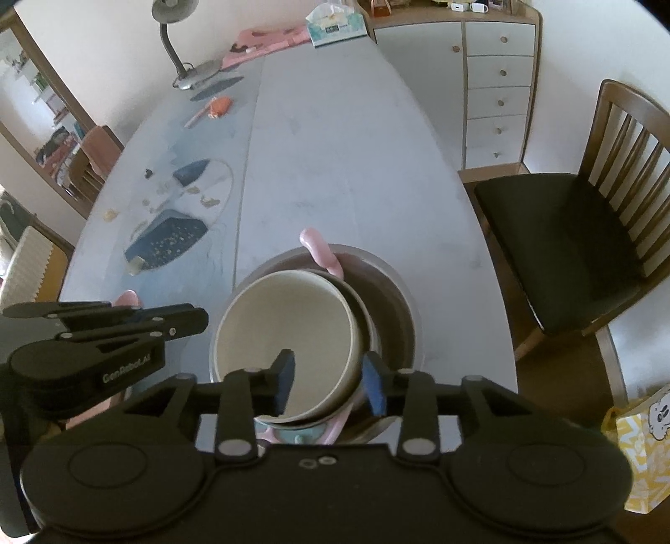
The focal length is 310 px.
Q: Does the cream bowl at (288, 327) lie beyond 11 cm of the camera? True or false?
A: True
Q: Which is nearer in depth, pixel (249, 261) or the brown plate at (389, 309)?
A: The brown plate at (389, 309)
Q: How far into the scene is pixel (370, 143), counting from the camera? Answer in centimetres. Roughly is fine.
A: 43 cm
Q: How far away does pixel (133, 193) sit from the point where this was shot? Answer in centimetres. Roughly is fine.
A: 57 cm
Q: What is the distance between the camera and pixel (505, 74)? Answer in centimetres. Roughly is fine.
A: 78 cm
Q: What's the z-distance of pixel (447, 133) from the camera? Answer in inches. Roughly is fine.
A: 41 in
